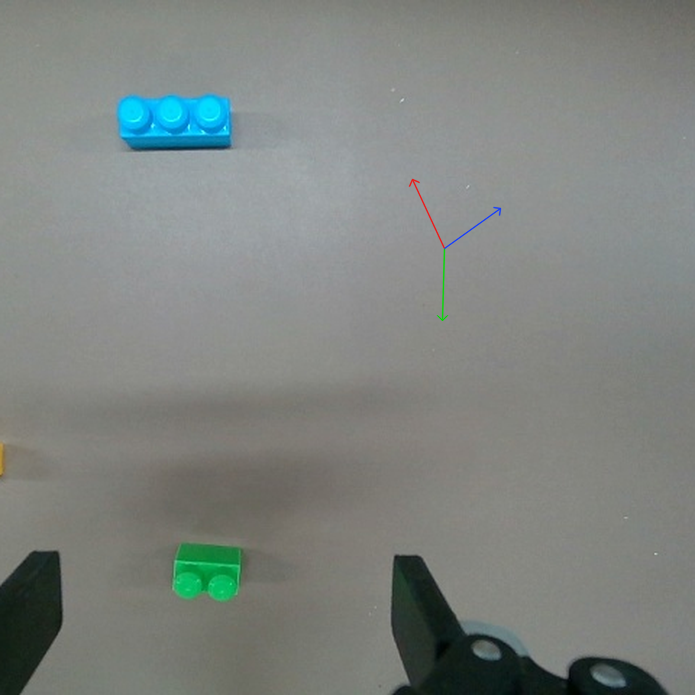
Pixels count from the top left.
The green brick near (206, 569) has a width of 2.5 inches.
